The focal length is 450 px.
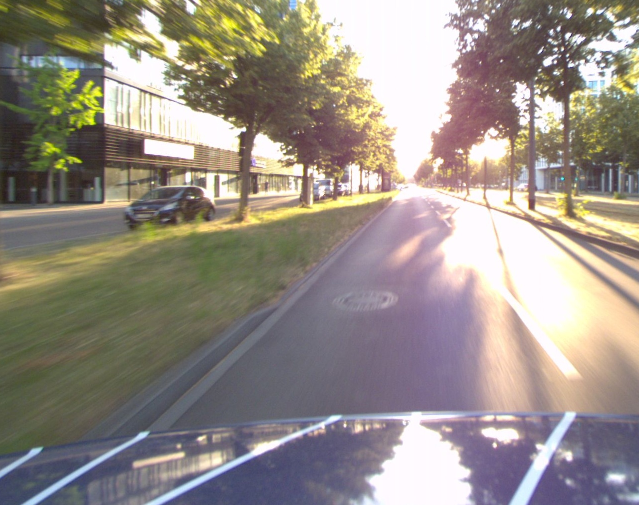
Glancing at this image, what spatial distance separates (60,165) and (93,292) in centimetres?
2363

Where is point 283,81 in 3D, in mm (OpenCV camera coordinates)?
(-1071, -5671, 15081)

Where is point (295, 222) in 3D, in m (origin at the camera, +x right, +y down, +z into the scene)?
(-0.69, -1.15, 17.38)

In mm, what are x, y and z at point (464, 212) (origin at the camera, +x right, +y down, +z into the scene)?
(8157, -2169, 24032)

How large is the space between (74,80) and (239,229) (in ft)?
55.3

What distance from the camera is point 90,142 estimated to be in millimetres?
37510

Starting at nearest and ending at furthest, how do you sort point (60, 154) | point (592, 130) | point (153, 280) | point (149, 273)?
point (153, 280) → point (149, 273) → point (60, 154) → point (592, 130)

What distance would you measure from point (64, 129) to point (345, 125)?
54.8 ft

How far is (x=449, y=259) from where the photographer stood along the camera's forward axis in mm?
9529

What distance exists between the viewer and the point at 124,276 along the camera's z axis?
8.50m

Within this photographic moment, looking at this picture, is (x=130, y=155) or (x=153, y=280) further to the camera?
(x=130, y=155)

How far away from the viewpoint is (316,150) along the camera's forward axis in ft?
76.3

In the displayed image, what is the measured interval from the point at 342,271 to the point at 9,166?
38522mm

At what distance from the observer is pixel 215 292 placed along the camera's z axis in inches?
277

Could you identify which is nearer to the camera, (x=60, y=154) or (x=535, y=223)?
(x=535, y=223)

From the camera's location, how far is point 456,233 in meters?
14.3

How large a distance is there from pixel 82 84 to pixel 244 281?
28.7 metres

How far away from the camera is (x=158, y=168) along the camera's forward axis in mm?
37312

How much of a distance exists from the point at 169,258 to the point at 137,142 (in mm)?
26720

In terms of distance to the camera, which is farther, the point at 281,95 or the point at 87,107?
the point at 87,107

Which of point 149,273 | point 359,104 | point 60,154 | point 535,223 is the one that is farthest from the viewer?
point 60,154

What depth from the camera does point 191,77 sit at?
15.6 meters

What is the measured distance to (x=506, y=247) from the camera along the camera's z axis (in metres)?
10.9
